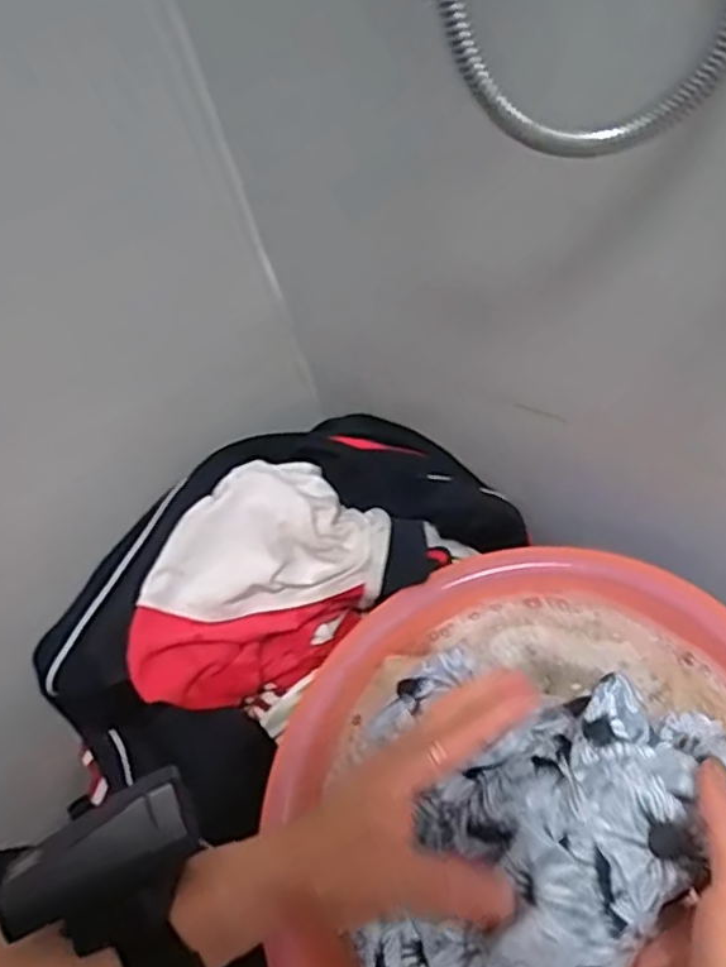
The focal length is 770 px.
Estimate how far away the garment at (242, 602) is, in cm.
55.2
